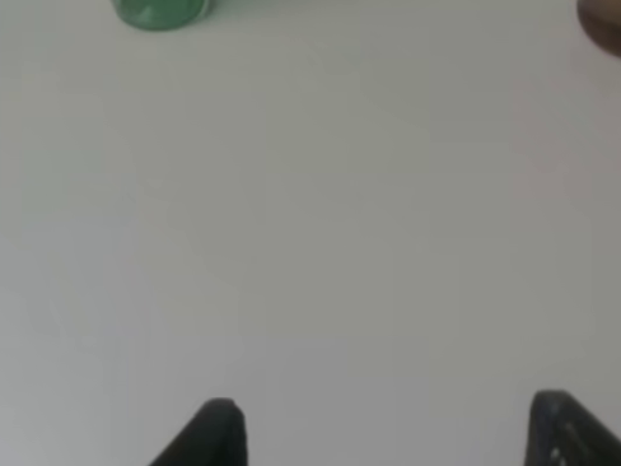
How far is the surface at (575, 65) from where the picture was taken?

43.5 centimeters.

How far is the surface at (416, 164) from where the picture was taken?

40.5 centimeters.

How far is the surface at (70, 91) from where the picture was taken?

43.6 centimeters.

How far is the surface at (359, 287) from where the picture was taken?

37.1 centimeters.

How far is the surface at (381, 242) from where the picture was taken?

38.3 centimeters.

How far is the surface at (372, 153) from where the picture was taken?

40.9 centimeters.

